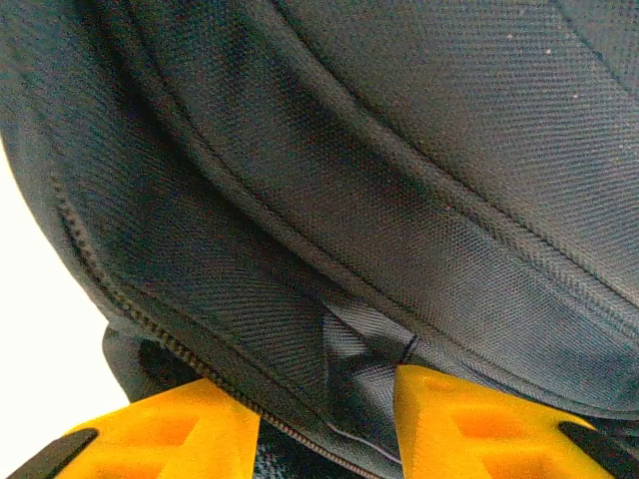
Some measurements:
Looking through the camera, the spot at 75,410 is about 12.5 centimeters away.
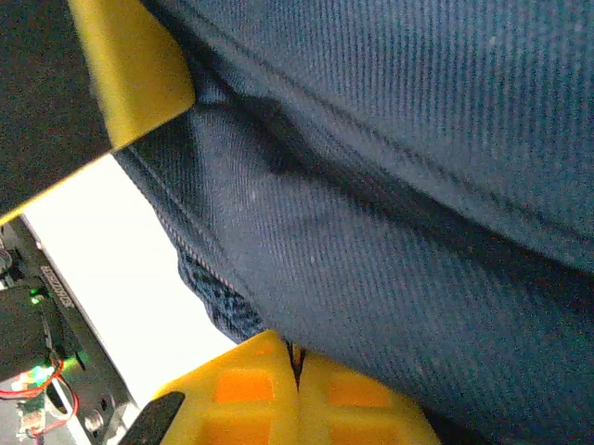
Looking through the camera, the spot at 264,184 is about 7.0 centimeters away.
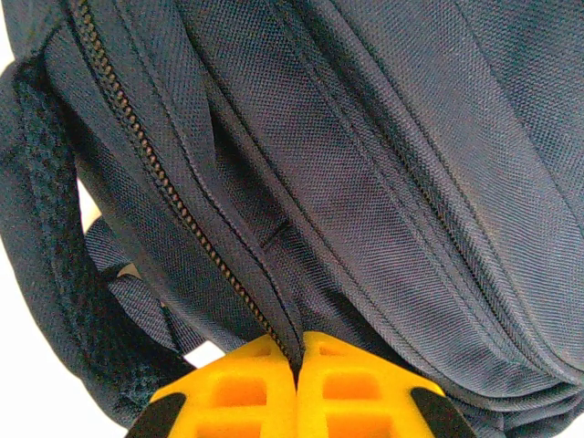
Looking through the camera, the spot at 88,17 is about 6.4 centimeters away.
